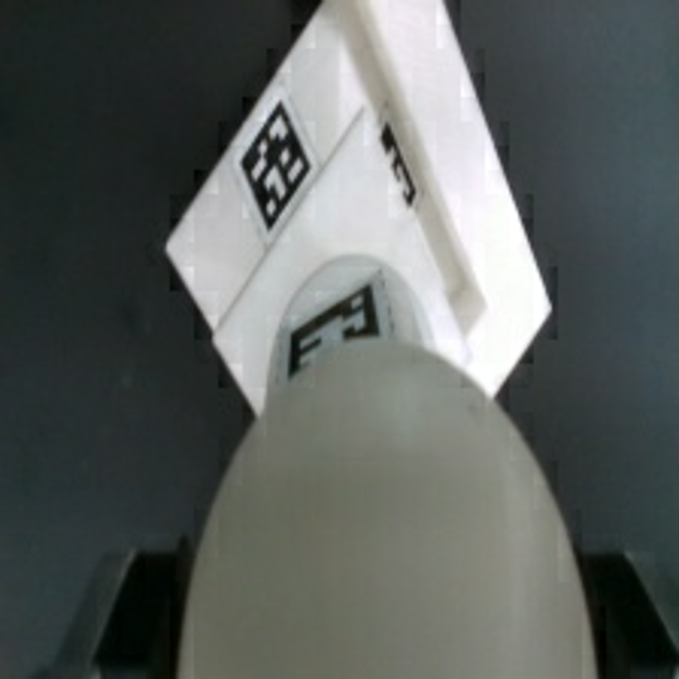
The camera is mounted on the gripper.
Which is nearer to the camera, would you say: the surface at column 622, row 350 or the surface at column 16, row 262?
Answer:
surface at column 16, row 262
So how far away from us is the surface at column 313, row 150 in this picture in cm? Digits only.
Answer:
17.0
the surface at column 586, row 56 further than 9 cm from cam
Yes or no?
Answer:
Yes
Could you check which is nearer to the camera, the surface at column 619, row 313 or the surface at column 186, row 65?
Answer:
surface at column 186, row 65
